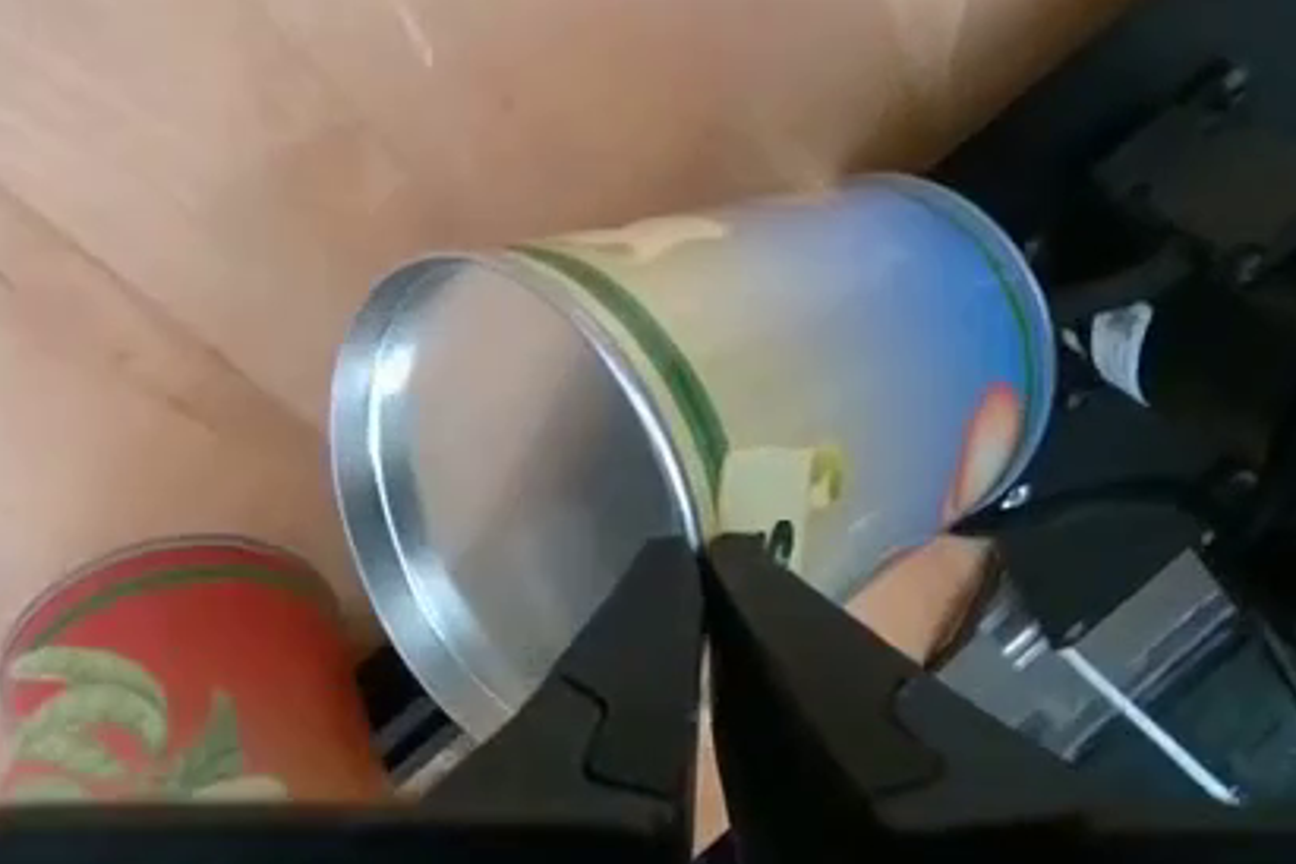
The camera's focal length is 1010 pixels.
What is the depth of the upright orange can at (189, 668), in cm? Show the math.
Actual size ~ 6.5 cm
Opposite edges: (1, 668), (354, 668)
Size in pixels = 354 - 1 = 353 px
Distance from the camera = focal length * actual size / size in pixels = 1010 * 6.5 / 353 = 18.6 cm
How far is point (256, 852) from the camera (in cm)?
3.2
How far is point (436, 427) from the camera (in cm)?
14.0
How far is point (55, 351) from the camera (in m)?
0.168
